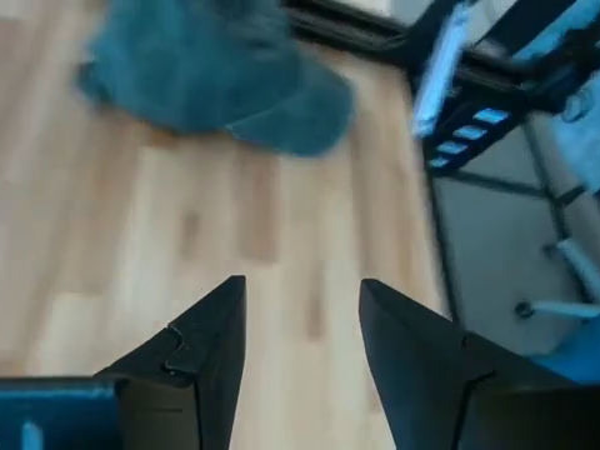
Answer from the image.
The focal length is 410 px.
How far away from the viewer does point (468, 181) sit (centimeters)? 186.9 cm
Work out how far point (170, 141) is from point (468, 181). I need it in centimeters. 173.1 cm
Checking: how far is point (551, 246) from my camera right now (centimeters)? 190.5 cm
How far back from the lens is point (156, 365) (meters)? 0.060 m
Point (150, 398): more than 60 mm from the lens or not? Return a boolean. False
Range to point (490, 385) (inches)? 2.3 in
